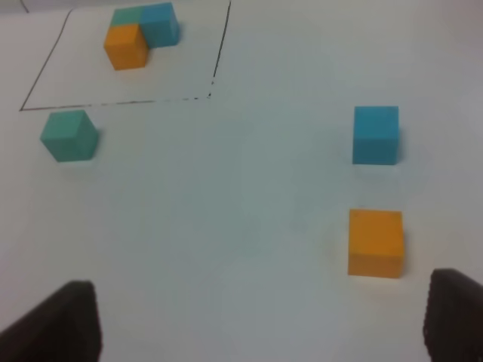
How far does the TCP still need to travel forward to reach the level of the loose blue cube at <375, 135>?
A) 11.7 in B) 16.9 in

A)

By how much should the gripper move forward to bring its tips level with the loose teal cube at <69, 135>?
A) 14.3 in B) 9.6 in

A)

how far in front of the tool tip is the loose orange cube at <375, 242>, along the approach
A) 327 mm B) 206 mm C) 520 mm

B)

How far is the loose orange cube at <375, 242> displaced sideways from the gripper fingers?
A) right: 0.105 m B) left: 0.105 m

A)

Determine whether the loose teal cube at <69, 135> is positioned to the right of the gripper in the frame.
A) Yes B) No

B)

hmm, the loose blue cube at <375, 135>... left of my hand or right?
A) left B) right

B)

